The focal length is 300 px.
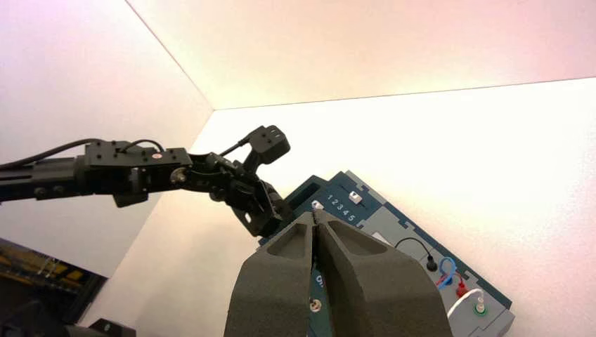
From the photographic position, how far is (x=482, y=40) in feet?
1.849

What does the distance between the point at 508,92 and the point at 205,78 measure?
31.49 inches

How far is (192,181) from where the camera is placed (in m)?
0.387

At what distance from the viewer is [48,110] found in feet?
2.165

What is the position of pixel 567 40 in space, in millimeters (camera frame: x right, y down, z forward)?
(472, -220, 517)

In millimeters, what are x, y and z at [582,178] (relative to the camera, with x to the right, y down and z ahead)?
(439, 19, 455)

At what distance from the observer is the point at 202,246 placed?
2.289 ft

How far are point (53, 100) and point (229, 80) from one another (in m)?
0.432

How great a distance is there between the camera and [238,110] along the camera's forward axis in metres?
0.994

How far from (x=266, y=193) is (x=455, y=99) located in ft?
1.576

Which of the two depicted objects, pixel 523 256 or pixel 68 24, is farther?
pixel 68 24

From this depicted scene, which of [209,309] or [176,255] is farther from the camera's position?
[176,255]

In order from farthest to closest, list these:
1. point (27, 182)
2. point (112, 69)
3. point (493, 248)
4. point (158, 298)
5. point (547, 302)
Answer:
point (112, 69) > point (158, 298) > point (493, 248) > point (547, 302) > point (27, 182)

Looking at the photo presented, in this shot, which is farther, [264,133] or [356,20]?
[356,20]

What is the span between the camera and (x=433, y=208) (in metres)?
0.526

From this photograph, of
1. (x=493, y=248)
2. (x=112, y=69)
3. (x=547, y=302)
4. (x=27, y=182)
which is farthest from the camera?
(x=112, y=69)

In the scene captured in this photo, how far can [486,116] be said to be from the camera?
1.940 ft

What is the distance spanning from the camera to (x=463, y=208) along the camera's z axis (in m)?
0.503

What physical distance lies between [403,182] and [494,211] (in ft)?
0.514

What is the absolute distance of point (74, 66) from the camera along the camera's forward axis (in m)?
0.698

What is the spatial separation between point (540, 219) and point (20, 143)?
3.188 ft

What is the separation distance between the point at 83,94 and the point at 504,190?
91.3 cm

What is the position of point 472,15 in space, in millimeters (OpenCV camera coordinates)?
(318, -274, 536)
